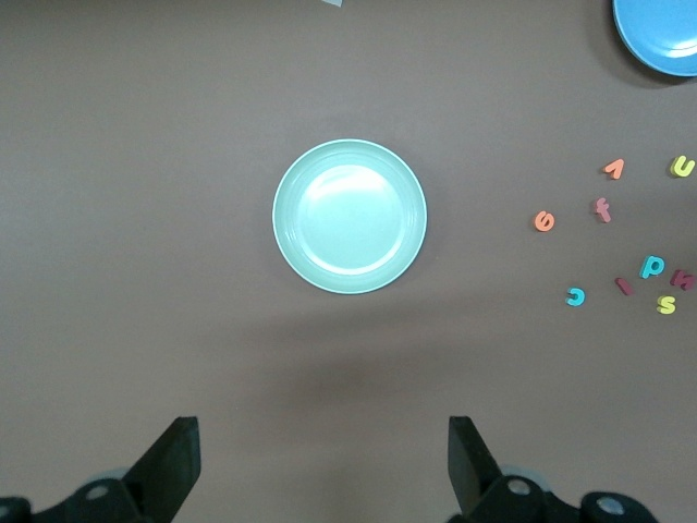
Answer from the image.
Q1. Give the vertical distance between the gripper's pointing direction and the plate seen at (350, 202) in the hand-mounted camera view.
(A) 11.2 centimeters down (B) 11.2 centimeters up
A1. (B)

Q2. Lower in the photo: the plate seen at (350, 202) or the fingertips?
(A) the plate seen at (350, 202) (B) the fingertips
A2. (B)

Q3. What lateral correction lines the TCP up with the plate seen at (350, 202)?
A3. 0.7 centimeters right.

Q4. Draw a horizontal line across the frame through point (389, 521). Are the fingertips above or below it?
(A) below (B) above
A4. (B)

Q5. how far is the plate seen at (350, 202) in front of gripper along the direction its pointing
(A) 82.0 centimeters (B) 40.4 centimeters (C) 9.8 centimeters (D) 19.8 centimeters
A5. (B)

